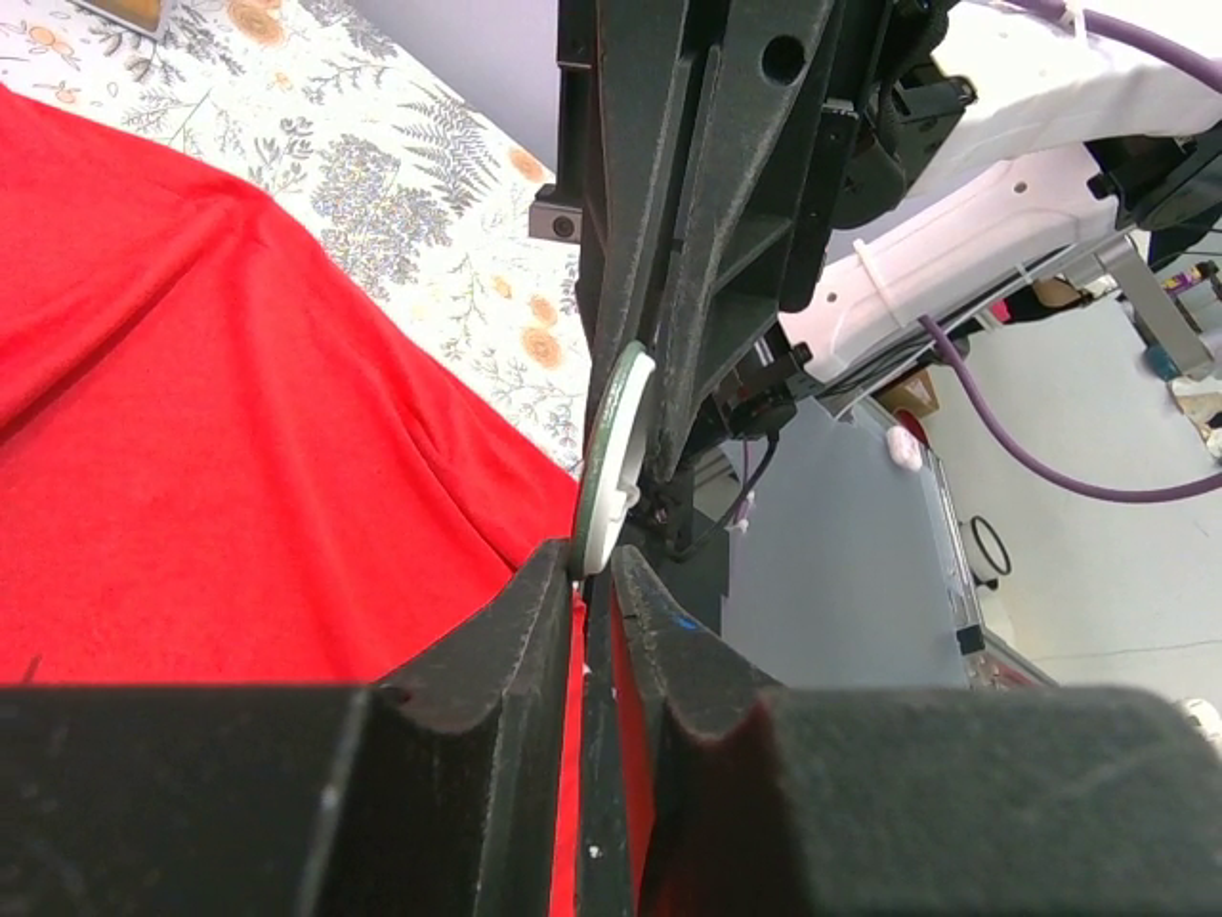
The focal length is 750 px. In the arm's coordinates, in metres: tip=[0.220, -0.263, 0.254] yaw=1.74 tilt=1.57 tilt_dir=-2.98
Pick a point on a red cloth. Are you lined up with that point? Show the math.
Red cloth: at (252, 491)
Going straight down, the gripper lands at: (218, 803)
Offset right in the image ≈ -0.028 m, ignoring height (the point only appears right of the landing spot because of the viewpoint)
Offset up in the image ≈ 0.136 m
Image right, in the arm's axes = (cos(yaw), sin(yaw)) = (cos(1.74), sin(1.74)) = (-0.168, 0.986)
Image up, in the arm's axes = (-sin(yaw), cos(yaw)) = (-0.986, -0.168)
Move = offset right × image right + offset up × image up = -0.028 × (-0.168, 0.986) + 0.136 × (-0.986, -0.168) = (-0.129, -0.050) m
New position = tip + move = (0.220, -0.263) + (-0.129, -0.050) = (0.091, -0.313) m
Distance to move = √((-0.129)² + (-0.050)²) = 0.138 m
Lined up (within 0.02 m)? 0.138 ≥ 0.02, so no
